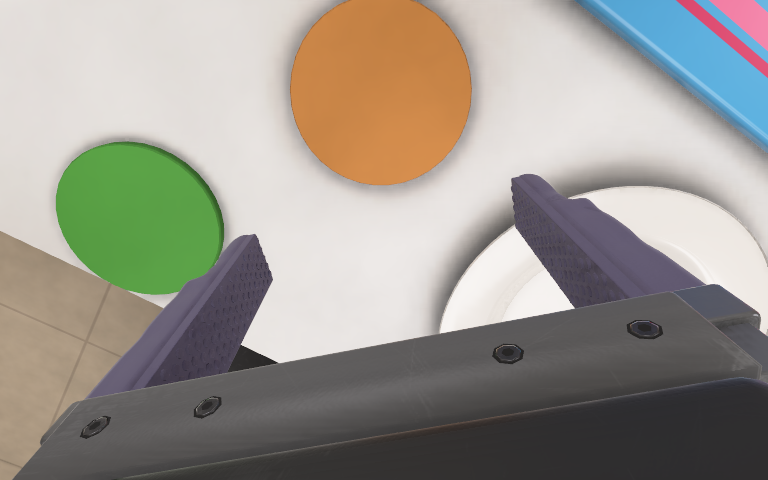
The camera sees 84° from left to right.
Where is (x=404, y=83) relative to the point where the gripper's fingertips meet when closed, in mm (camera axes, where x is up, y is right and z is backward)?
(72, 9, -20)

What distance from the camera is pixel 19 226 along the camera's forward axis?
0.247m

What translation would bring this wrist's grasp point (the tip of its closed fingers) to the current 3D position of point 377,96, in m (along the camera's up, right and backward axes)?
(0.067, -0.004, -0.023)

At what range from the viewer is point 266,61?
0.213 m

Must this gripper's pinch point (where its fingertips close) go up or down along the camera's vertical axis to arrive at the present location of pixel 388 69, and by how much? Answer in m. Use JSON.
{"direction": "up", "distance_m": 0.078}

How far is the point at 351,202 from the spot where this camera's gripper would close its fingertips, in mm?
61

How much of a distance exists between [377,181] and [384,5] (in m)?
0.082

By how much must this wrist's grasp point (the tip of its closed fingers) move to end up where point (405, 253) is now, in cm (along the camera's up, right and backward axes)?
(-1.2, 1.2, -6.8)

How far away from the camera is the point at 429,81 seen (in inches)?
8.10

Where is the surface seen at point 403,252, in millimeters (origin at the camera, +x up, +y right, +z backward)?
(-7, 12, -253)

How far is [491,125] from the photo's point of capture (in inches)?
8.84

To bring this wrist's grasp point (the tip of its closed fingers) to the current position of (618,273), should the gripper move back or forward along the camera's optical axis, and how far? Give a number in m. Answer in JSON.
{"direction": "back", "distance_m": 0.087}

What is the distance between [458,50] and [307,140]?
85 millimetres

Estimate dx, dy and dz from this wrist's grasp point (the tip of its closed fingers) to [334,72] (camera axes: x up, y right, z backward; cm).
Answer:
(7.7, -2.5, -1.8)

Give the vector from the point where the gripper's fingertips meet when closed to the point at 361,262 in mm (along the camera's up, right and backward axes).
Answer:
(-17, -14, -70)

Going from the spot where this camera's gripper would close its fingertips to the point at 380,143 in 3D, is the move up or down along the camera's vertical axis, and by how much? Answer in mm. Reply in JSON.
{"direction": "up", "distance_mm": 46}

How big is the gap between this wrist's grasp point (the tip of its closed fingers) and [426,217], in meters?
0.064

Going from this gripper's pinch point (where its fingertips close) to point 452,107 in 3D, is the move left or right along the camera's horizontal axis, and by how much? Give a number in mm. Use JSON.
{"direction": "right", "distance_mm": 33}

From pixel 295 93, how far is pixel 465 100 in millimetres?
83

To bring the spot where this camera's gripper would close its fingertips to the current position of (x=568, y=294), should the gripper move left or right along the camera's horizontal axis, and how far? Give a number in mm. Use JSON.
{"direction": "right", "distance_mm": 56}
